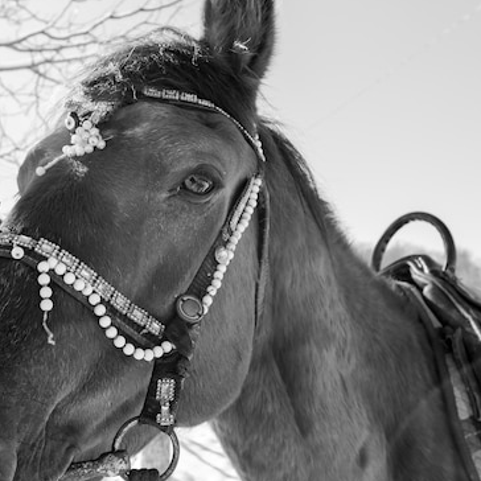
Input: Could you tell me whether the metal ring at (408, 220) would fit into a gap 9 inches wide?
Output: Yes
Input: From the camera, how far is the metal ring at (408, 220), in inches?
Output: 48.5 inches
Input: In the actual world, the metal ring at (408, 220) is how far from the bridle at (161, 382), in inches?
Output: 27.9 inches
